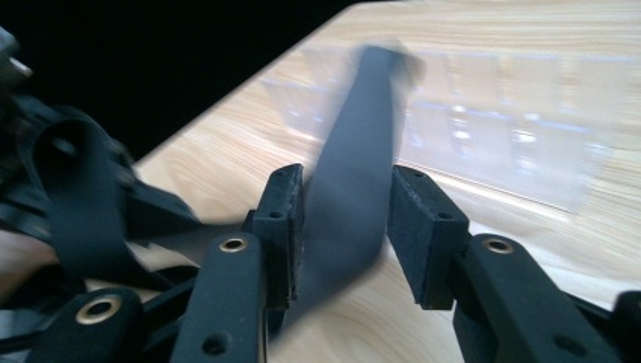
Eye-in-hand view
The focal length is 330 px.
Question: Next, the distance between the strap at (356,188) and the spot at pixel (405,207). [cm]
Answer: 2.7

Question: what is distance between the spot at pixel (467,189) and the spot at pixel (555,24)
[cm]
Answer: 24.4

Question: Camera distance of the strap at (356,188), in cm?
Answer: 11.3

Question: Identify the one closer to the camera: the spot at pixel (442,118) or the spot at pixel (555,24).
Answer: spot at pixel (442,118)

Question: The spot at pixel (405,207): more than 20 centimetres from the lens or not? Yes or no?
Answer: No

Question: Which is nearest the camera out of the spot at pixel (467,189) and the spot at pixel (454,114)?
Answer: spot at pixel (454,114)

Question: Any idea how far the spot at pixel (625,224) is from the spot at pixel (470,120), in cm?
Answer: 10.2

